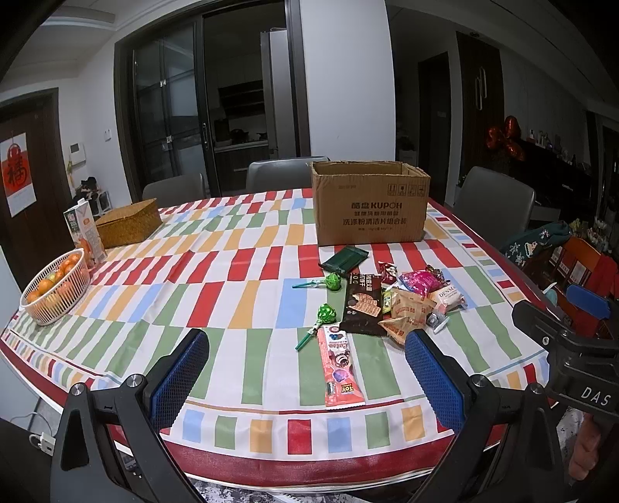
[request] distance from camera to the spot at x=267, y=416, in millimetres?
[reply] ~202 millimetres
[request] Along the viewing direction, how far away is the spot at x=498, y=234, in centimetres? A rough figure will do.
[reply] ~68 centimetres
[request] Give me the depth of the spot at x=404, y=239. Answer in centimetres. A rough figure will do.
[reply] ~48 centimetres
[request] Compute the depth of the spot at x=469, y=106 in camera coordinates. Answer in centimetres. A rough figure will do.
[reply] ~168 centimetres
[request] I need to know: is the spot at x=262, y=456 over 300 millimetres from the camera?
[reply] no
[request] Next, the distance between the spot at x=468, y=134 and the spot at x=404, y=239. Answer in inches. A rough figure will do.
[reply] ~98 inches
